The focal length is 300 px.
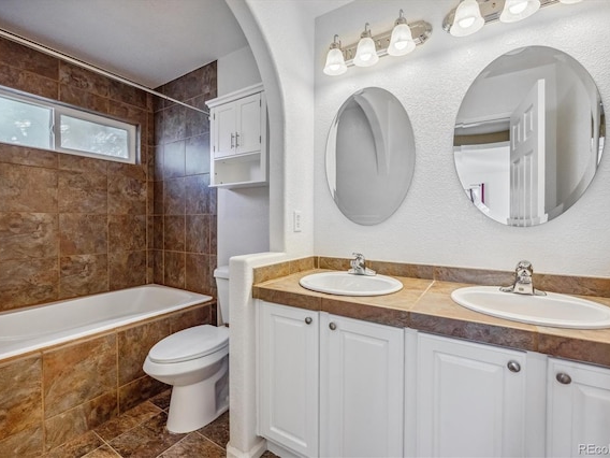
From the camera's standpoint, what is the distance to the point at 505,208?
4.60ft

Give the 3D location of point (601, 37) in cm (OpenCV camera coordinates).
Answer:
(121, -78, 121)

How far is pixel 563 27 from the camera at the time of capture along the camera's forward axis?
1.27 m

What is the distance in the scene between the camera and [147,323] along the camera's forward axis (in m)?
1.97

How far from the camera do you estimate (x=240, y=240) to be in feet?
7.84

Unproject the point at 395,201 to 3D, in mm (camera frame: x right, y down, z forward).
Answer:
(504, -154, 1657)

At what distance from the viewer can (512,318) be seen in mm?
943

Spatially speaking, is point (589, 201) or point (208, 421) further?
point (208, 421)

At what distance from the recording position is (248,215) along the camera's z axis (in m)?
2.35

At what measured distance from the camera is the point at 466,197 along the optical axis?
4.83 feet

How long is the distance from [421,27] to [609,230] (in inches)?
49.9

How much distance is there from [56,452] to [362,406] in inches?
63.1

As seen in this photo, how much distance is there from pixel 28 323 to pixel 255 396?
6.28ft

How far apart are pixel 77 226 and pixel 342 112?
92.3 inches

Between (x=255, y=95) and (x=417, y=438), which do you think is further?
(x=255, y=95)

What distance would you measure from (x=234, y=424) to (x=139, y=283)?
200 cm

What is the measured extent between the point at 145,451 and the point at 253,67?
100 inches

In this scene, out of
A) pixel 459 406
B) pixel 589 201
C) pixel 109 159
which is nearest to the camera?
pixel 459 406

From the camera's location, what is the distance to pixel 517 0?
1.22 m

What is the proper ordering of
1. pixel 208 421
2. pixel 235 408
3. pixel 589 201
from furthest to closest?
pixel 208 421, pixel 235 408, pixel 589 201

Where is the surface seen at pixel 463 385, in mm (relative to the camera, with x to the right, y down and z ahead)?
(524, 517, 987)

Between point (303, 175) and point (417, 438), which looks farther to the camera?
point (303, 175)

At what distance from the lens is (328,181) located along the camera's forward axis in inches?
73.2
